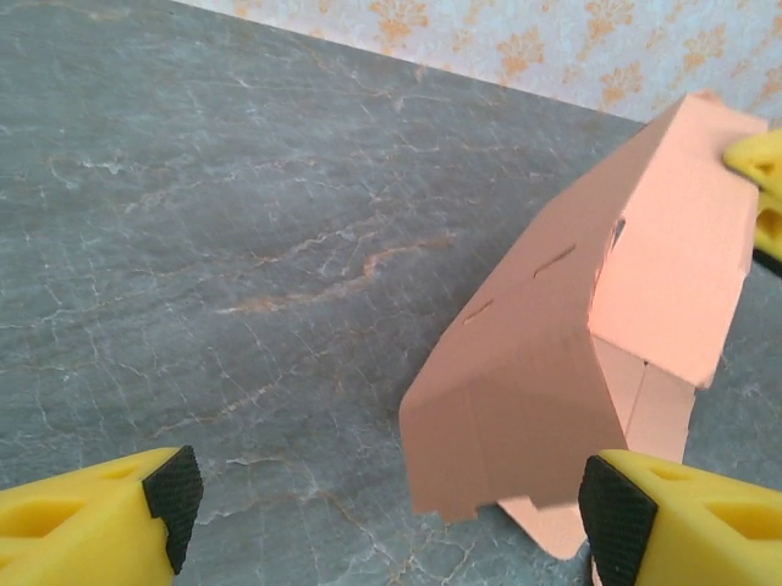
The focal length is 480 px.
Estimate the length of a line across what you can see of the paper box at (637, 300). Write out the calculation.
Real size ≈ 16.4 cm
Opposite edges: (465, 518), (737, 176)
Size in pixels = √((737 - 465)² + (518 - 176)²) = 437 px
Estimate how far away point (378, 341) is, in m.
0.276
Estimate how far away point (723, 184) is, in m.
0.177
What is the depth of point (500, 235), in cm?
37.3
